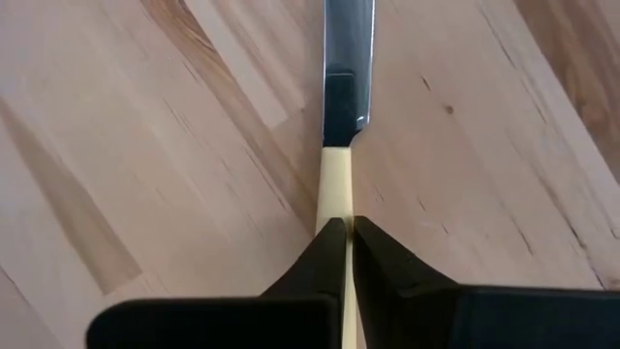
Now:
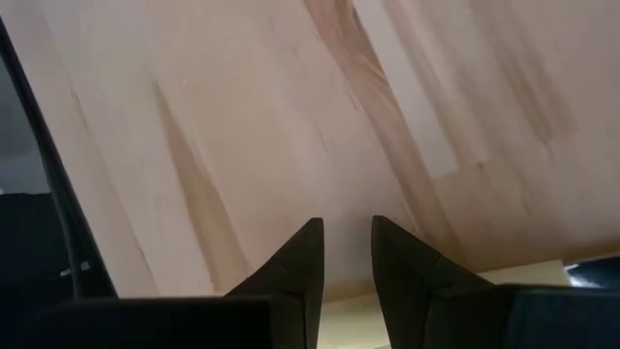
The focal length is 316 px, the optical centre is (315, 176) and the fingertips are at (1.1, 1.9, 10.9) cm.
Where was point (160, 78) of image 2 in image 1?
out of view
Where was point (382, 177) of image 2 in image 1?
[231, 141]
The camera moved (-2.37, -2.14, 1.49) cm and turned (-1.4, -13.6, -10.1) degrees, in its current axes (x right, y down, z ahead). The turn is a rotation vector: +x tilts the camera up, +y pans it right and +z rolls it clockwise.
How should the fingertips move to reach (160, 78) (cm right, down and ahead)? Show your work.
Same point in image 1: out of view, so can't triangulate
Depth by eye ≈ 15.6 cm
Right of the camera = (x - centre x) × depth / focal length = (160 - 315) × 15.6 / 316 = -7.7 cm
Down from the camera = (y - centre y) × depth / focal length = (78 - 176) × 15.6 / 316 = -4.8 cm
From the fingertips = (right, down, depth) - fingertips = (-7.7, -4.8, 15.6) - (1.1, 1.9, 10.9) = (-8.8, -6.7, 4.7) cm
Between the fingers? no
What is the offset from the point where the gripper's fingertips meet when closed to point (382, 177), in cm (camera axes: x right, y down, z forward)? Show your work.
Same point in image 1: (231, 141)
Lens distortion: small
With the camera's turn undone = (231, 141) rotated by (1.4, 13.6, 10.1) degrees = (315, 127)
Shift in x = 315 - 382 = -67 px
Pixels from centre = 315 - 315 = 0 px
Depth = (focal length × move right - pixels from centre × move ahead) / shift = (316 × (-2.37) - 0 × 1.49) / (-67) = (-748.92 - 0) / (-67) = -748.92 / (-67) = 11.2 cm
Right of the camera = (x - centre x) × depth / focal length = (382 - 315) × 11.2 / 316 = 2.4 cm
Down from the camera = (y - centre y) × depth / focal length = (177 - 176) × 11.2 / 316 = 0.0 cm
From the fingertips = (right, down, depth) - fingertips = (2.4, 0.0, 11.2) - (1.1, 1.9, 10.9) = (1.3, -1.9, 0.3) cm
Between the fingers? maybe
